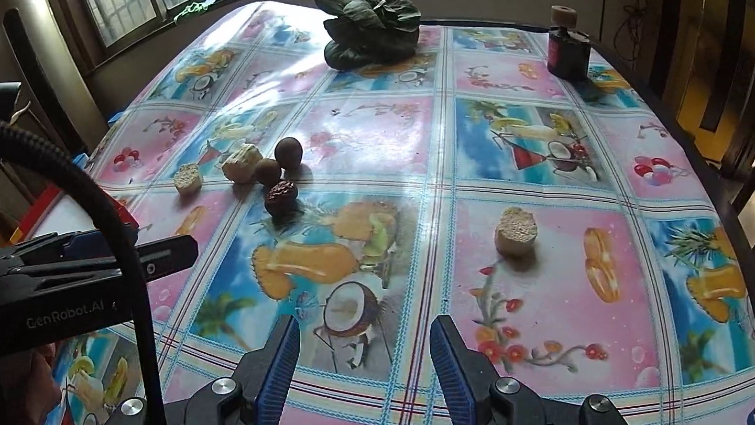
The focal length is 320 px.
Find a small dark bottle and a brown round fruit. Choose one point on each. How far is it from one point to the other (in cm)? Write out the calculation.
Small dark bottle: at (568, 57), depth ≈ 28.3 cm
Brown round fruit: at (288, 150), depth ≈ 24.2 cm
Gap across the image ≈ 34.2 cm
Depth gap = 28.3 - 24.2 = 4.1 cm
Straight-line distance = sqrt(gap across the image^2 + depth gap^2) = sqrt(34.2^2 + 4.1^2) = 34.4 cm
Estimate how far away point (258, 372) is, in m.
0.083
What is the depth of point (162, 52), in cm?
120.3
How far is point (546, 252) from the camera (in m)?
0.171
